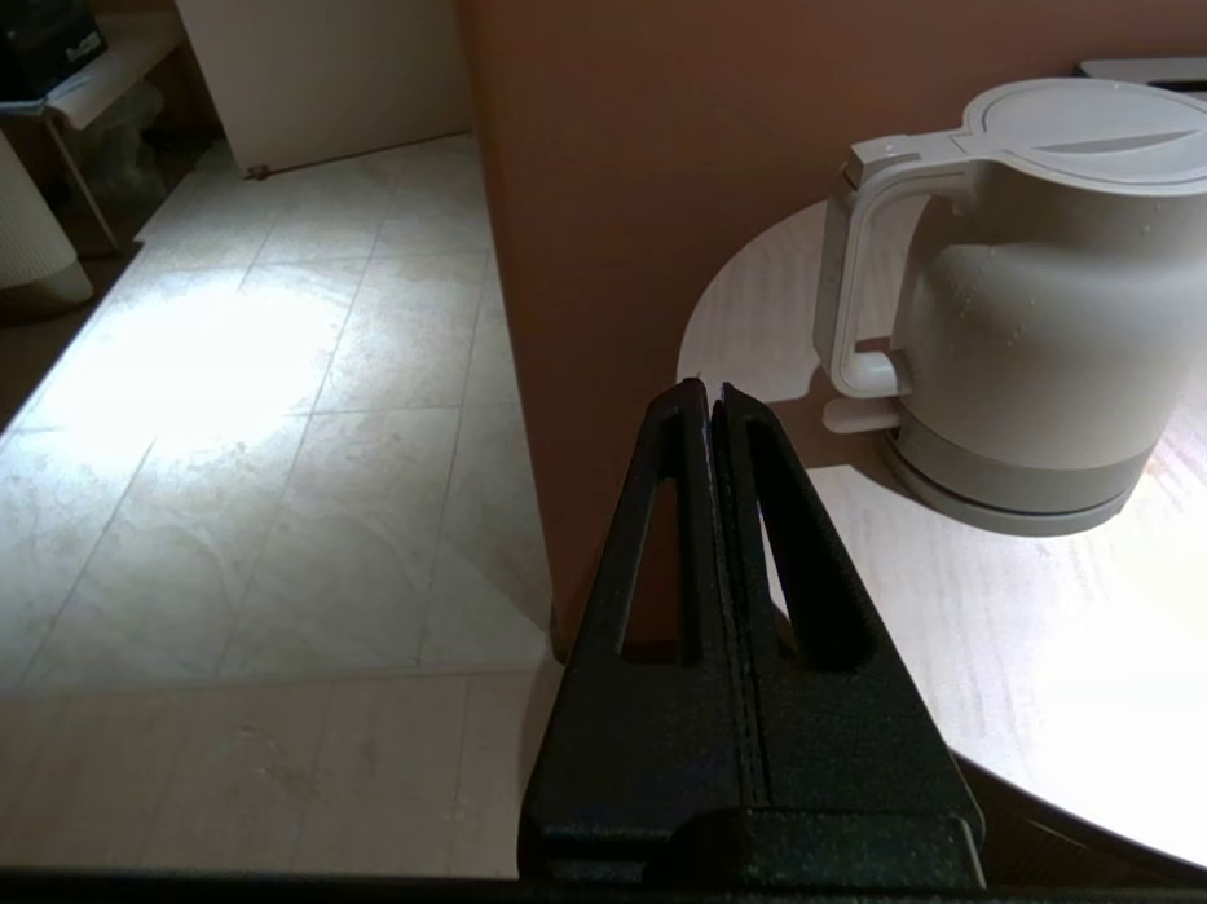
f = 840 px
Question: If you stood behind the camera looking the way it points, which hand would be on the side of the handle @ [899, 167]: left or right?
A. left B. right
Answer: B

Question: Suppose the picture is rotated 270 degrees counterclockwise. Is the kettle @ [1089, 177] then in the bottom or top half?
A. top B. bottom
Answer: B

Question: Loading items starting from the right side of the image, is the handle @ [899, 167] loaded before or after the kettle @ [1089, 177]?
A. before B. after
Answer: B

